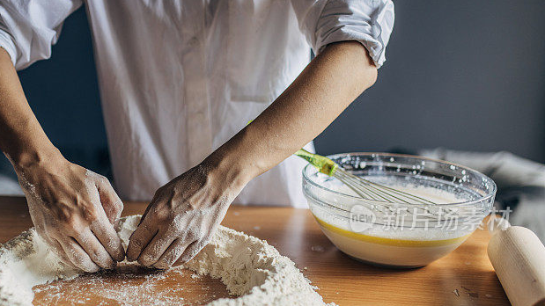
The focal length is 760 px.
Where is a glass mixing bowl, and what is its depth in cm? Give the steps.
Position in the image: (396, 218)
Opposite edges: (310, 207), (491, 207)
Apparent span = 491 - 310 = 181 px
Real span ≈ 21.0 cm
Distance from the camera = focal length * real span / apparent span = 760 * 21.0 / 181 = 88.2 cm
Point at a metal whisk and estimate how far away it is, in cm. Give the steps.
Position in the image: (361, 182)
Opposite edges: (296, 154), (435, 203)
Apparent span = sqrt((435 - 296)^2 + (203 - 154)^2) = 147 px
Real span ≈ 18.3 cm
Distance from the camera = focal length * real span / apparent span = 760 * 18.3 / 147 = 94.6 cm
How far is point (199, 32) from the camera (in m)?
1.09
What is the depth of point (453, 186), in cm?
99.2
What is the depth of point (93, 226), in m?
0.83
